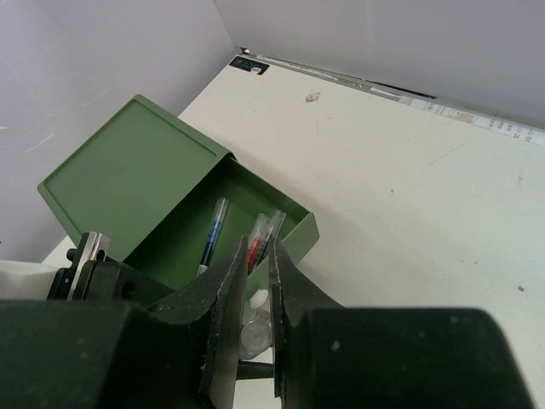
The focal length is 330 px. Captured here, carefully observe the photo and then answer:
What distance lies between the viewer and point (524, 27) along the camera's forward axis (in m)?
0.421

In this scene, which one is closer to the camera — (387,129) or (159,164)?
(159,164)

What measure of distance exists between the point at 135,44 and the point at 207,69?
0.196m

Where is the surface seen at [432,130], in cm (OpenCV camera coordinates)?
(25.4, -12.6, 52.9)

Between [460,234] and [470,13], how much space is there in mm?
300

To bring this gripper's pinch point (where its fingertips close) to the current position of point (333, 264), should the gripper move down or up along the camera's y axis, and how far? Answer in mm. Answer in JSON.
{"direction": "down", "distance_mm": 62}

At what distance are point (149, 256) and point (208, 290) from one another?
12.86 inches

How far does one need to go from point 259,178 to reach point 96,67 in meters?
0.505

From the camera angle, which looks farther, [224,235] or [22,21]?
[22,21]

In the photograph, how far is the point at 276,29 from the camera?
70.5cm

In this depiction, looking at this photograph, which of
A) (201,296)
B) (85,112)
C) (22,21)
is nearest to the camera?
(201,296)

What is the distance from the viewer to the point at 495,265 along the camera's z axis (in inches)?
16.37

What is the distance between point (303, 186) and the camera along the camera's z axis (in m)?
0.552

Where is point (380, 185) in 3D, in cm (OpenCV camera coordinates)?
(16.5, -3.7, 51.2)

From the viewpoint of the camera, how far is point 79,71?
611 mm

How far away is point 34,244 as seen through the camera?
69.5cm

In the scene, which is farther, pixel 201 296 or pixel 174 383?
pixel 201 296

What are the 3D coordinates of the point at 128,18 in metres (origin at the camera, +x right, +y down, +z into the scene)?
(-0.277, -0.366, 0.632)

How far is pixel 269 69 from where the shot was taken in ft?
2.328

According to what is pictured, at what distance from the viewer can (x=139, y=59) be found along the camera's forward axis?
0.685 m

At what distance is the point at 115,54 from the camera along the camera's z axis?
64.5cm

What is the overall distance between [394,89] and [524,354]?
1.486 feet

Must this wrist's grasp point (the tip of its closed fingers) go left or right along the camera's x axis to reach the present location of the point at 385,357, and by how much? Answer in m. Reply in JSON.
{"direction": "right", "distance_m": 0.017}

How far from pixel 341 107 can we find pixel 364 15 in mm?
151

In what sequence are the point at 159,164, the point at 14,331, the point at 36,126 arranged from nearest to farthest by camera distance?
the point at 14,331
the point at 159,164
the point at 36,126

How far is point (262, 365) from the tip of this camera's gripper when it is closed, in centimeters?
7.8

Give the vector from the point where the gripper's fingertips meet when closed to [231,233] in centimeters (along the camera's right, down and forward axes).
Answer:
(-4.0, 1.1, 22.4)
